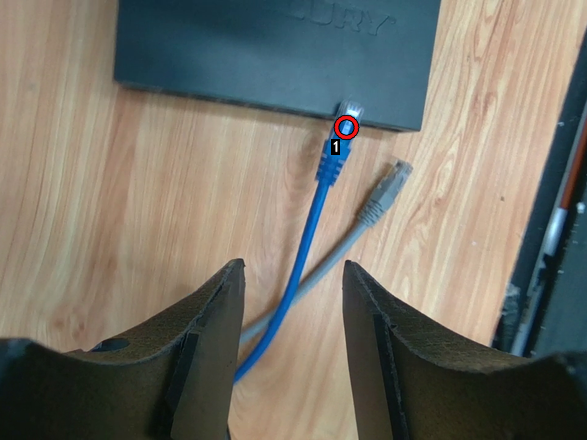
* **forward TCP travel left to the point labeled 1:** 8.3 cm
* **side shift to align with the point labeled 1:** 2.5 cm to the right
